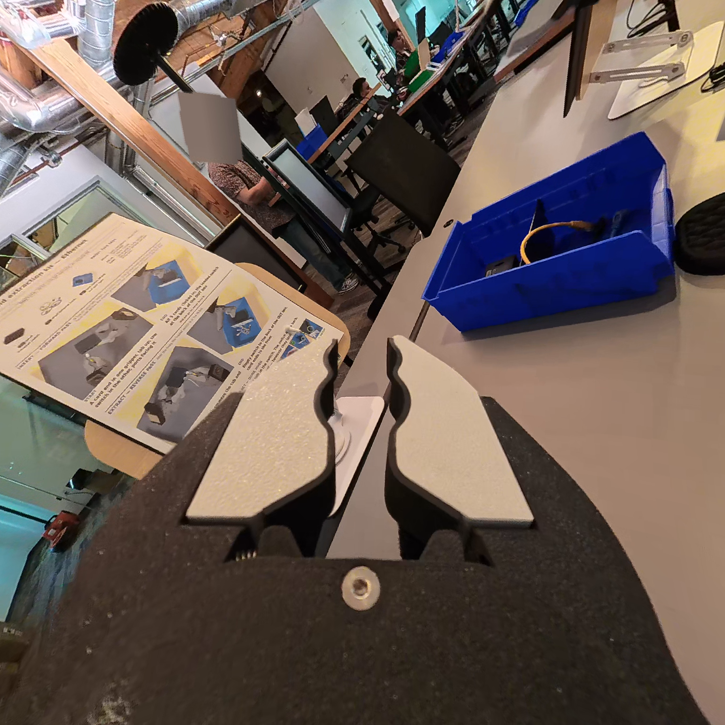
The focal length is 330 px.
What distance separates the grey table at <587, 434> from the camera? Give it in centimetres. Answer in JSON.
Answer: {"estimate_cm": 33.6}
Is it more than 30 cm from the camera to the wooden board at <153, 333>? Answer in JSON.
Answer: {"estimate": true}
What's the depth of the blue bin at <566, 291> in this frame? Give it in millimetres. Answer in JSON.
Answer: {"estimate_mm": 415}
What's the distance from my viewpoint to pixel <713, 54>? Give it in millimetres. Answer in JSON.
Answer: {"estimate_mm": 622}
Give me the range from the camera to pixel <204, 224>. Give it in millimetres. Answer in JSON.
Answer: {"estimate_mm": 4426}
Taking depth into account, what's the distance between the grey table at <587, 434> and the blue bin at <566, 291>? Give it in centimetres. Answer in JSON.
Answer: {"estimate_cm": 18.6}
